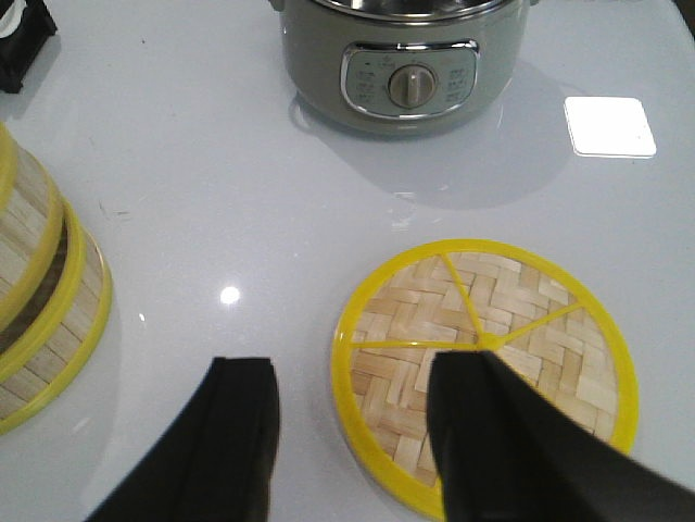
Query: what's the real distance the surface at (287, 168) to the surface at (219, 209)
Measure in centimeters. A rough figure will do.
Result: 8
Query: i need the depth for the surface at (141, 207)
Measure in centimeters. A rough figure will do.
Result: 51
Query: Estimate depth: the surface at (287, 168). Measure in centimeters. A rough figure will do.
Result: 53
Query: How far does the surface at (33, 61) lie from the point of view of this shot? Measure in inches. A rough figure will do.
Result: 25
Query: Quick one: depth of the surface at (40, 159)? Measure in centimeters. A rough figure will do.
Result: 54
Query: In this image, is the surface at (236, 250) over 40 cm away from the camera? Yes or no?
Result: yes
